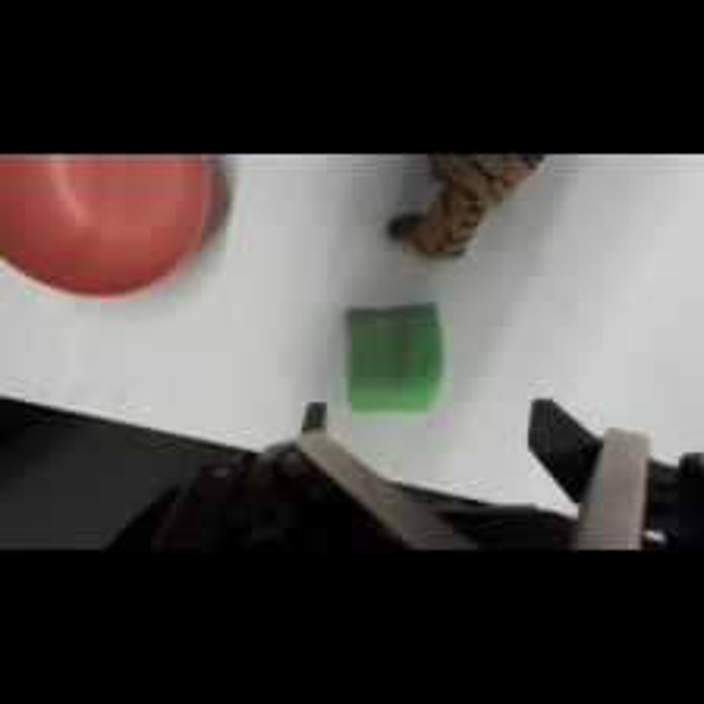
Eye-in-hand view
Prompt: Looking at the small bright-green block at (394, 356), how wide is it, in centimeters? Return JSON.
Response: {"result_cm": 7.5}

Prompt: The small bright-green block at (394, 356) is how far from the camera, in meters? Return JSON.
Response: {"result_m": 0.311}

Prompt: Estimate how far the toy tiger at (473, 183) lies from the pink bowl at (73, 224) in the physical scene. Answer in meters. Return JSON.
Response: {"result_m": 0.301}

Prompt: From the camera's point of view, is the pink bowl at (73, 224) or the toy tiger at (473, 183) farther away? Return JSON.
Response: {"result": "pink bowl"}

